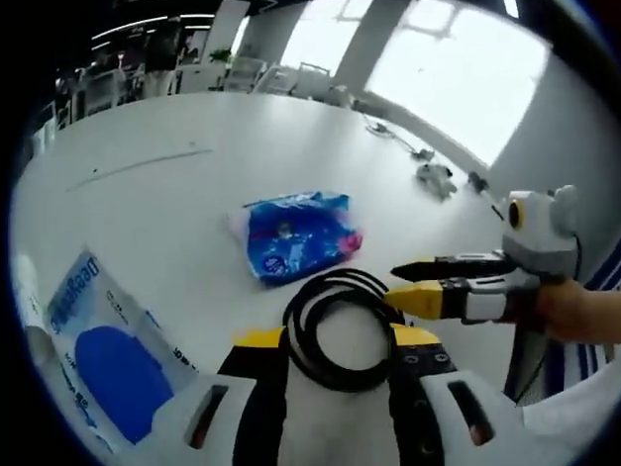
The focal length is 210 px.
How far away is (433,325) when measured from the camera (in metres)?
0.194

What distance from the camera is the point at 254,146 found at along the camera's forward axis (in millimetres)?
363

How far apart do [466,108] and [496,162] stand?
603mm

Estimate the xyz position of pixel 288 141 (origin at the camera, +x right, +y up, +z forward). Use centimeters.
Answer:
(-5.0, 19.7, 42.5)

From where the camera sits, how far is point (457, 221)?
1.417 ft

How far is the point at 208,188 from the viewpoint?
24.6cm

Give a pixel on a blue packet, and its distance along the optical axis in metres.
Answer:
(295, 235), 0.216 metres

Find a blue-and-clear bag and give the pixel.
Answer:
(102, 336)

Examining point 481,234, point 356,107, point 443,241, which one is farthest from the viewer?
point 356,107

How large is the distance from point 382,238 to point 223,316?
0.223 metres

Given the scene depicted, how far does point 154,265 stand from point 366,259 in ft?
0.753

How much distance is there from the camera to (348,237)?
238 mm

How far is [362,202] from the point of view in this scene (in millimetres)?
330

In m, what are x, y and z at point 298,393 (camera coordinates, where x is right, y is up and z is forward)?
(-0.012, -0.116, 0.120)

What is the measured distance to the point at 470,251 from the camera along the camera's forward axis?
0.349 metres

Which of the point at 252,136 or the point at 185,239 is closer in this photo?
the point at 185,239

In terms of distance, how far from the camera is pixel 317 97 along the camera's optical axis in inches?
73.53

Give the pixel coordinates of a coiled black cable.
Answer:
(340, 326)

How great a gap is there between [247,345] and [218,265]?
10.9 centimetres

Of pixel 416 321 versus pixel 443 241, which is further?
pixel 443 241
